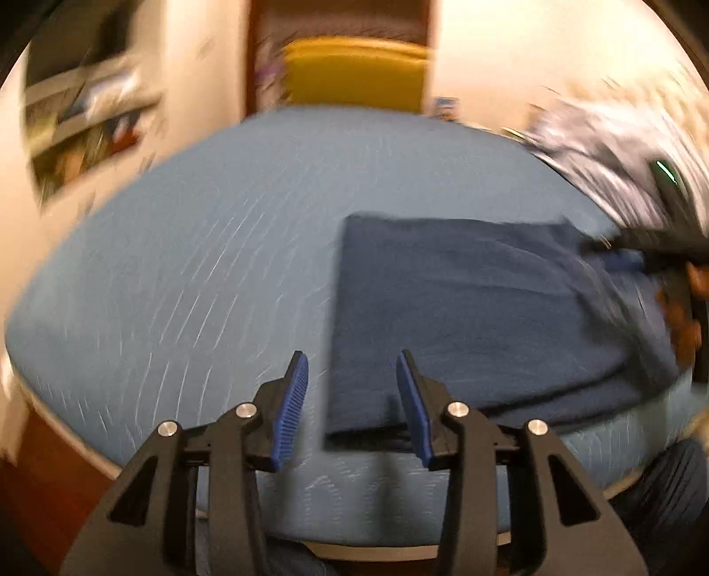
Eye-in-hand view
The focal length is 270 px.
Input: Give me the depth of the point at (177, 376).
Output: about 15.0 cm
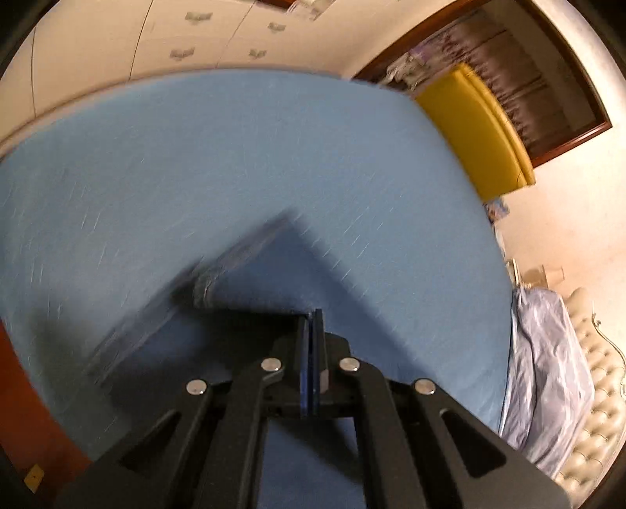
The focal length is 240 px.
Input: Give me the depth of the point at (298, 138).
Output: about 35.6 cm
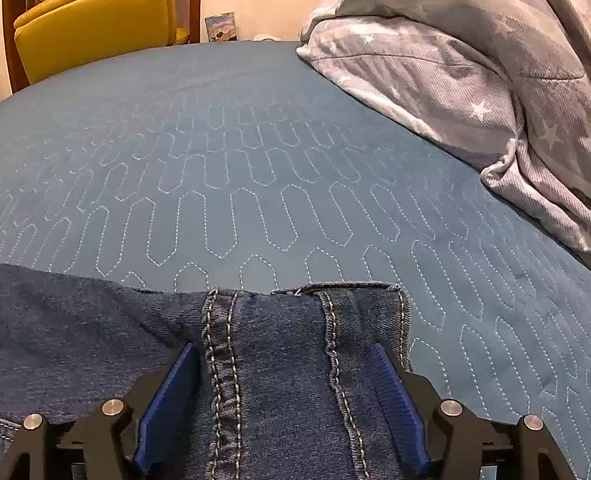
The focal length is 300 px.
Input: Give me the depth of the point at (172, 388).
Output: about 7.5 cm
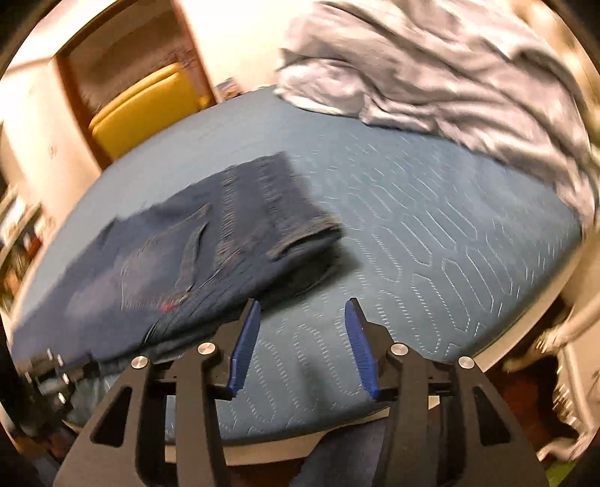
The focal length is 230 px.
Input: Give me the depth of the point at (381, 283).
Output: about 18.3 cm
